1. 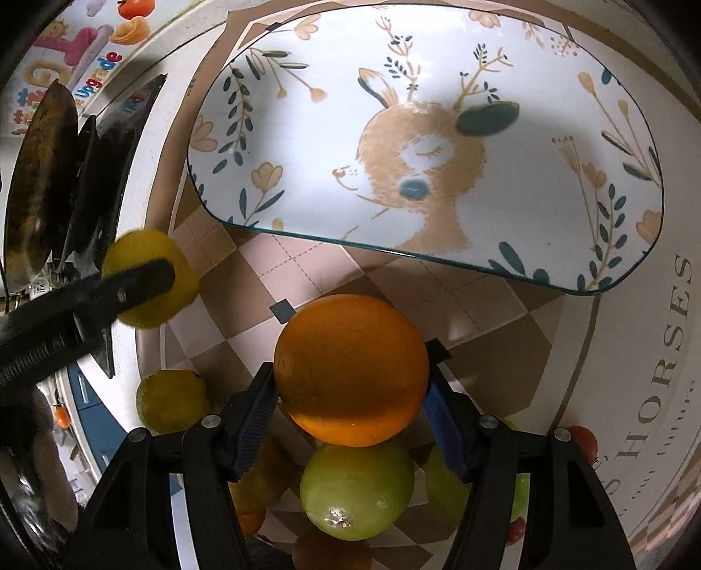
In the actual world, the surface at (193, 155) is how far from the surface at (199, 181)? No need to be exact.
20 mm
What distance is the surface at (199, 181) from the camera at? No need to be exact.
125 mm
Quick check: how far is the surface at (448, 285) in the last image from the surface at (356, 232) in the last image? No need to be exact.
45 mm
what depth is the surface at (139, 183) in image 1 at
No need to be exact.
189 mm
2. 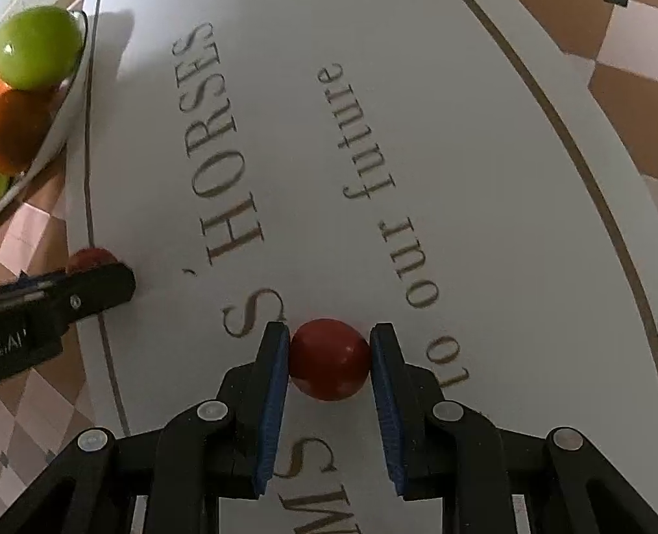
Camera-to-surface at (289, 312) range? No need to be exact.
153 mm
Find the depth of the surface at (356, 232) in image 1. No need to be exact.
110 mm
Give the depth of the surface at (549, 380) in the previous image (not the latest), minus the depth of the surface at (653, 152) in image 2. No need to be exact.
-20 mm
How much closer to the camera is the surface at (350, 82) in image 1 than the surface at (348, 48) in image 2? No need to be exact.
53 mm
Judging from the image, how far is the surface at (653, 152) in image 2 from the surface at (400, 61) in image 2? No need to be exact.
115 mm
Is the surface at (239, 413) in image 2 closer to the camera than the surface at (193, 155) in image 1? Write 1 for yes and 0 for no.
1
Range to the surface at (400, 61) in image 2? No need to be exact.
154 mm
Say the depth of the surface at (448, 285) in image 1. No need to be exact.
110 mm
